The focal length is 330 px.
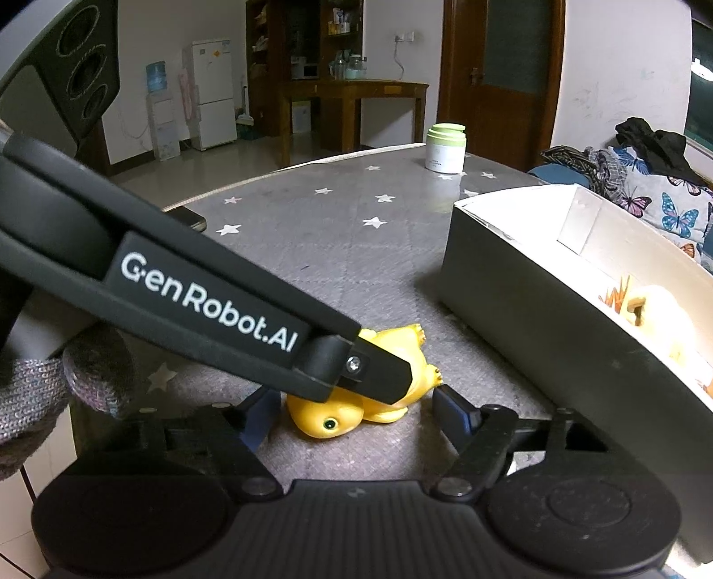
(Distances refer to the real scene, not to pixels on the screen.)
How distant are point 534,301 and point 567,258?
0.18m

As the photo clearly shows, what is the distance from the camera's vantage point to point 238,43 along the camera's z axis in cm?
327.8

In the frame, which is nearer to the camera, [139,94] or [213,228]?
[213,228]

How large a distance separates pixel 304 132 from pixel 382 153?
12.589ft

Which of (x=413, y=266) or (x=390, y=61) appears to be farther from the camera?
(x=390, y=61)

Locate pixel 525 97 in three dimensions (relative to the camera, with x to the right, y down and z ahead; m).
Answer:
(1.107, -1.284, 1.728)

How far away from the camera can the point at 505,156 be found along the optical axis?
203.0 cm

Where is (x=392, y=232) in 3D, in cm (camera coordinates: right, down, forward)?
(3.4, -5.5, 31.4)

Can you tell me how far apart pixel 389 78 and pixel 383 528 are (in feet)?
9.25

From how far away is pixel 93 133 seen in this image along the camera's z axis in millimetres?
2707

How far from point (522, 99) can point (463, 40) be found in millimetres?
581

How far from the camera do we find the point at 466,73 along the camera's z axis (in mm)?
1923

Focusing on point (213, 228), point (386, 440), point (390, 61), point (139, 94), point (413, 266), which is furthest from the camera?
point (139, 94)

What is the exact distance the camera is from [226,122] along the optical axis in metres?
3.58

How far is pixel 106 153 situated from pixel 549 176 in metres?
4.47

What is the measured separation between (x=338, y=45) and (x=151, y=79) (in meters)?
2.36

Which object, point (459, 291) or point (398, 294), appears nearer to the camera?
point (459, 291)

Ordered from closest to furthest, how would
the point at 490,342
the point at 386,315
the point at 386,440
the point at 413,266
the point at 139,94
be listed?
the point at 386,440 → the point at 490,342 → the point at 386,315 → the point at 413,266 → the point at 139,94

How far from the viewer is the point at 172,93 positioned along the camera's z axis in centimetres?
317.3

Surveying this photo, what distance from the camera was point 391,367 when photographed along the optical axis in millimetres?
121

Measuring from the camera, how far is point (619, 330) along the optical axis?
0.11m

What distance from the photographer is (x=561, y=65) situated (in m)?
1.31

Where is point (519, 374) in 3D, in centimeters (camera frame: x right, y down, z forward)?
(9.8, 5.0, 17.8)
